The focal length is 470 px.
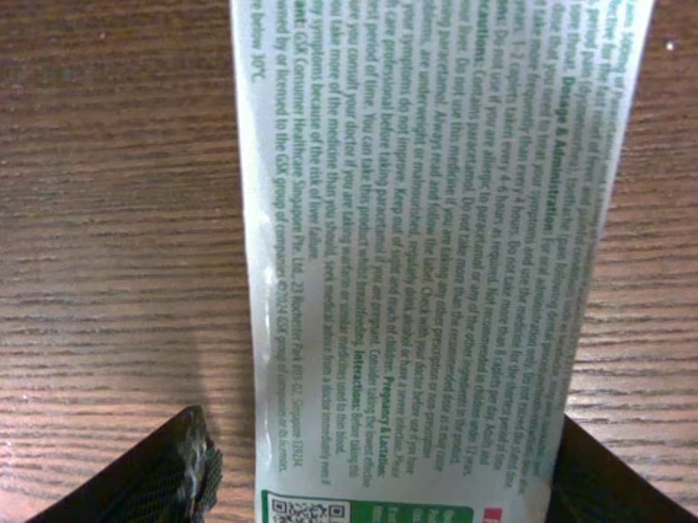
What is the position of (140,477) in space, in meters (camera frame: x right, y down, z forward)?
(-0.029, 0.030, 0.066)

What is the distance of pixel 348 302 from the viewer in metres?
0.067

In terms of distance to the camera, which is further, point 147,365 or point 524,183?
point 147,365

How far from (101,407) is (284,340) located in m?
0.062

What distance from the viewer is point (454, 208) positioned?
63mm

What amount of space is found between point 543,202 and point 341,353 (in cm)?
3.5

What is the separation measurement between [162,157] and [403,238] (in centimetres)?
5.2

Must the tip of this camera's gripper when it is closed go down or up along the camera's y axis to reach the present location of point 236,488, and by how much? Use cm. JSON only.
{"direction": "down", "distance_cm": 1.9}

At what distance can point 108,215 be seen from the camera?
0.092 m

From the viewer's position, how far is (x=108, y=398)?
10.4 centimetres

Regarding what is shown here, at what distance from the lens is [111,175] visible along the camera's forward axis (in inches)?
3.54

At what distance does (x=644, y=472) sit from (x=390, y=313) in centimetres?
8.2

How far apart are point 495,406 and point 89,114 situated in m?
0.087

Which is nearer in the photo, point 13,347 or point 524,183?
point 524,183

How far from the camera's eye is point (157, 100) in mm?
86

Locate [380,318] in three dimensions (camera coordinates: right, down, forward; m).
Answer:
(0.004, 0.008, 0.068)

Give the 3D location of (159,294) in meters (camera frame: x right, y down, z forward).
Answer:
(-0.039, 0.007, 0.097)

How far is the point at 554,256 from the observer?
2.55 inches

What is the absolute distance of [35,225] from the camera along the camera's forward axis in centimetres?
9.3

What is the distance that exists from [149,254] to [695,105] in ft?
0.347

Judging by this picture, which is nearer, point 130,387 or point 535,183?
point 535,183

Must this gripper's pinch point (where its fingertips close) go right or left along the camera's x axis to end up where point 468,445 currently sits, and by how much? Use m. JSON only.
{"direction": "right", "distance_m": 0.019}

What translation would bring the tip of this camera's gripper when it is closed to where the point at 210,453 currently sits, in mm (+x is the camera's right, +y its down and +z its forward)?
(-28, 6, 3)

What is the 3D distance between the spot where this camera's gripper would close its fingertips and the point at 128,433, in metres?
0.051

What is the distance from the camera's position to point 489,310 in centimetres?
6.7
